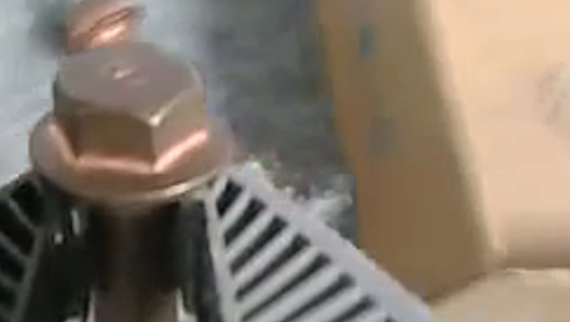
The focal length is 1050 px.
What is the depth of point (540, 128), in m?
0.29
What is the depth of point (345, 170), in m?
0.26
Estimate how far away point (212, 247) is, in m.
0.10
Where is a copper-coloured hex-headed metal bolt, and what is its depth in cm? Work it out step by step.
Pixel: (109, 17)
Edge pixels: (64, 28), (144, 10)
Span in pixels = sqrt((144 - 64)^2 + (28 - 10)^2) = 82 px
True span: about 2.0 cm
Depth = focal length * true span / span in pixels = 1050 * 2.0 / 82 = 25.6 cm
